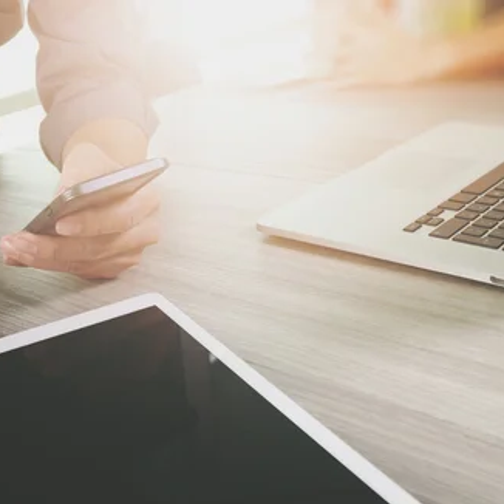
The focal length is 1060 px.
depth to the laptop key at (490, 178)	85.5 centimetres
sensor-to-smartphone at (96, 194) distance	80.7 centimetres
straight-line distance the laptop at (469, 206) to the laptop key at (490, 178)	5.4 centimetres
